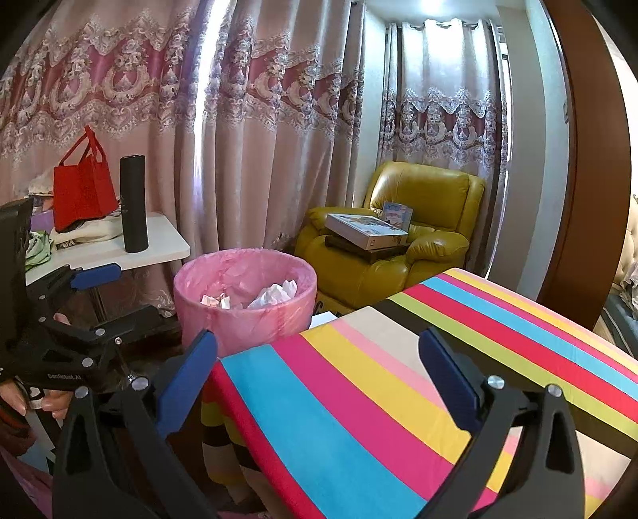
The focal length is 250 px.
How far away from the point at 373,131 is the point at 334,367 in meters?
1.915

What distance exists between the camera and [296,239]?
1.599 m

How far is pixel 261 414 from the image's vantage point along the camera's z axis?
7.63 inches

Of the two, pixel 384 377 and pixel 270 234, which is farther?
pixel 270 234

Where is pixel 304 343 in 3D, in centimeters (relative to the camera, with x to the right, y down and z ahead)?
(-1.8, 10.0, 29.7)

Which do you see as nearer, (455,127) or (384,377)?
(384,377)

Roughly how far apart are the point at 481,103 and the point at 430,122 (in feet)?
1.509

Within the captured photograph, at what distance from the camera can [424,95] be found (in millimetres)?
1488

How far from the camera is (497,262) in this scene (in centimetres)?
129.4

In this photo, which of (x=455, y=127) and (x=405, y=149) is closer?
(x=455, y=127)

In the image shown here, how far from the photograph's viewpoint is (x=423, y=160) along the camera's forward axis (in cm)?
169.3

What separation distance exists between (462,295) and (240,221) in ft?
3.523

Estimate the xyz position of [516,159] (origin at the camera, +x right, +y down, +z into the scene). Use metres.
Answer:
(1.202, -0.631, 1.031)

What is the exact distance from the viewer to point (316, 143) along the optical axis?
4.687 ft

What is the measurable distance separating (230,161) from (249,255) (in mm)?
727

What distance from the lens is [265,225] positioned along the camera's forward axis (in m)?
1.308

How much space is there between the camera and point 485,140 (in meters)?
1.268

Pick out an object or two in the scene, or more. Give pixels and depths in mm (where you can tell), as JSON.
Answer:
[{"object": "pink liner", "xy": [239, 323], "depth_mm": 285}, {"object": "white side table", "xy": [160, 244], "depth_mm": 536}, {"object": "red bag", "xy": [82, 188]}, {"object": "striped cloth", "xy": [379, 399], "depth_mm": 216}, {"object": "yellow armchair", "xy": [423, 196], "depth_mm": 1457}, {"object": "black flask", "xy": [134, 204], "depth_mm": 425}]
